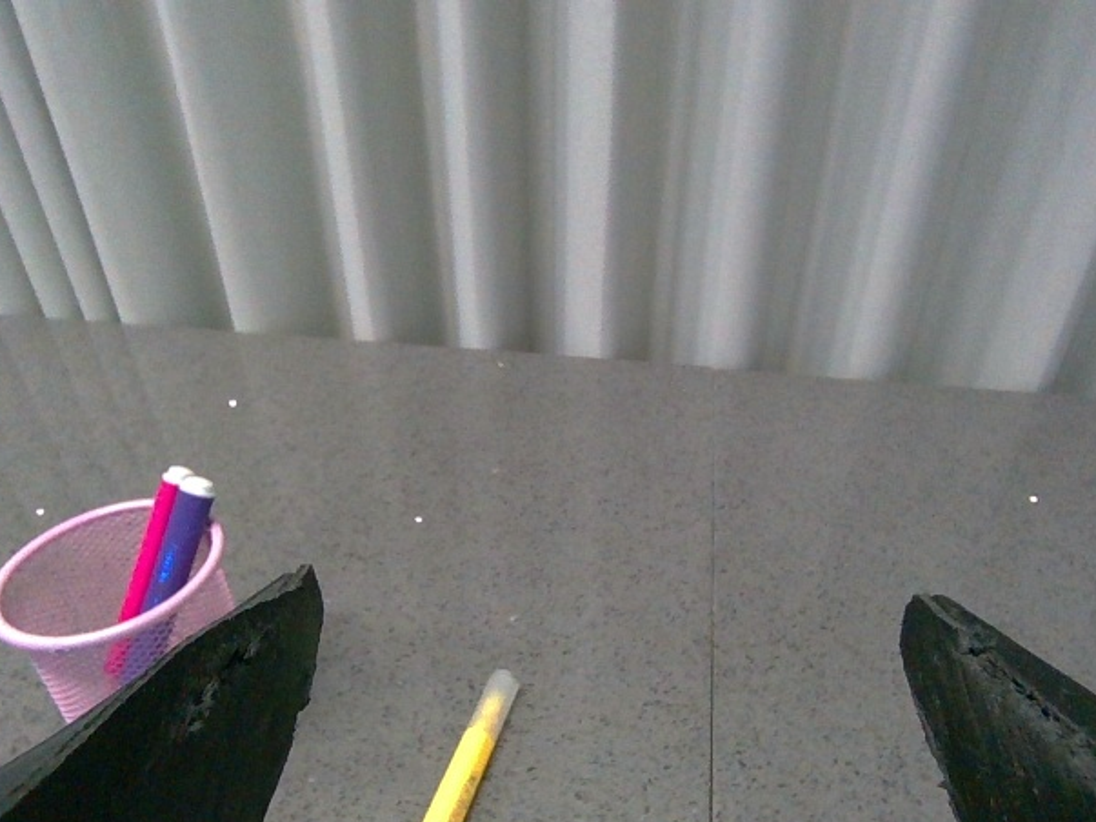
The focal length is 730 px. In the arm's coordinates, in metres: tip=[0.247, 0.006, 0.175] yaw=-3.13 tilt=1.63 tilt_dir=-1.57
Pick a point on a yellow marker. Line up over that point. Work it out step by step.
Yellow marker: at (455, 782)
Going straight down, the gripper lands: below the image
Gap right in the image ≈ -0.057 m
Gap up in the image ≈ 0.129 m
Image right, in the arm's axes = (cos(yaw), sin(yaw)) = (cos(-3.13), sin(-3.13)) = (-1.000, -0.012)
Image up, in the arm's axes = (-sin(yaw), cos(yaw)) = (0.012, -1.000)
Move = gap right × image right + gap up × image up = -0.057 × (-1.000, -0.012) + 0.129 × (0.012, -1.000) = (0.059, -0.128) m
New position = tip + move = (0.247, 0.006) + (0.059, -0.128) = (0.306, -0.122) m
Length of the move = √(0.059² + (-0.128)²) = 0.141 m
Already lined up (within 0.02 m)? 0.141 ≥ 0.02, so no
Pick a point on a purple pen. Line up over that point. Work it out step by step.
Purple pen: at (180, 544)
Going straight down, the gripper lands: below the image
Gap right in the image ≈ -0.167 m
Gap up in the image ≈ 0.170 m
Image right, in the arm's axes = (cos(yaw), sin(yaw)) = (cos(-3.13), sin(-3.13)) = (-1.000, -0.012)
Image up, in the arm's axes = (-sin(yaw), cos(yaw)) = (0.012, -1.000)
Move = gap right × image right + gap up × image up = -0.167 × (-1.000, -0.012) + 0.170 × (0.012, -1.000) = (0.169, -0.168) m
New position = tip + move = (0.247, 0.006) + (0.169, -0.168) = (0.416, -0.162) m
Length of the move = √(0.169² + (-0.168)²) = 0.238 m
Already lined up (within 0.02 m)? 0.238 ≥ 0.02, so no
